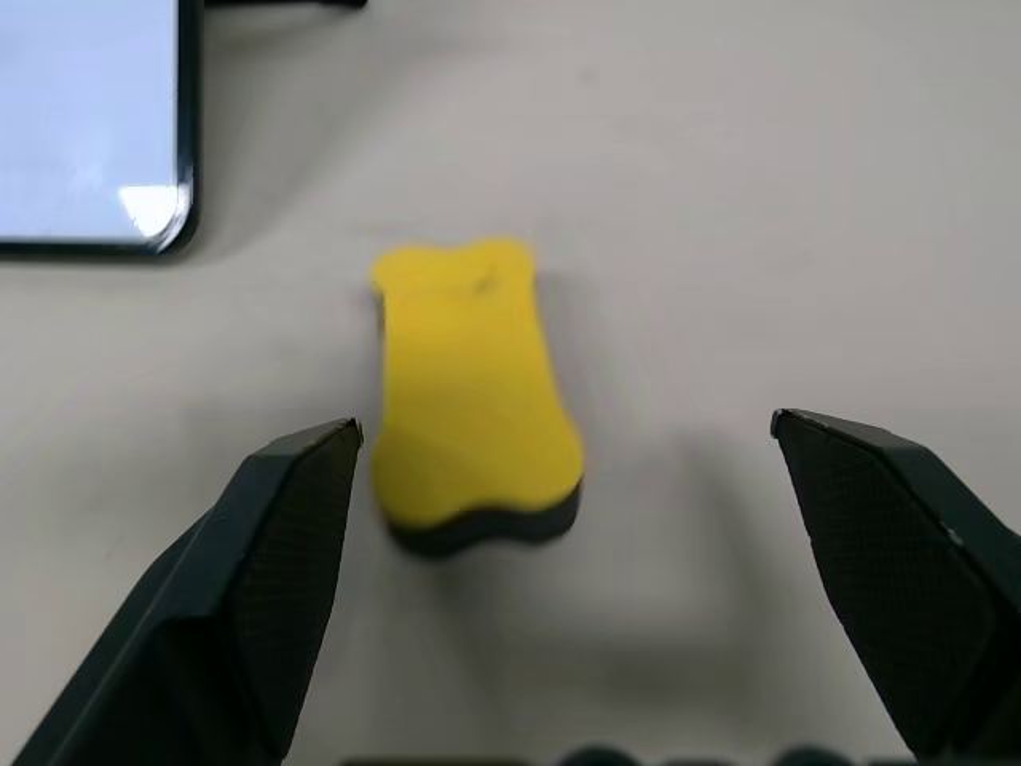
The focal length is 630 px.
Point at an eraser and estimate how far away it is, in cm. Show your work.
Position in the image: (474, 391)
Edge pixels: (382, 405), (557, 388)
Apparent size = √((557 − 382)² + (405 − 388)²) = 176 px
True size ≈ 3.2 cm
Depth = focal length × true size / apparent size = 630 × 3.2 / 176 = 11.5 cm
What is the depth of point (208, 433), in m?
0.13
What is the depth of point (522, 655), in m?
0.10
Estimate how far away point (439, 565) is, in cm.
11.2
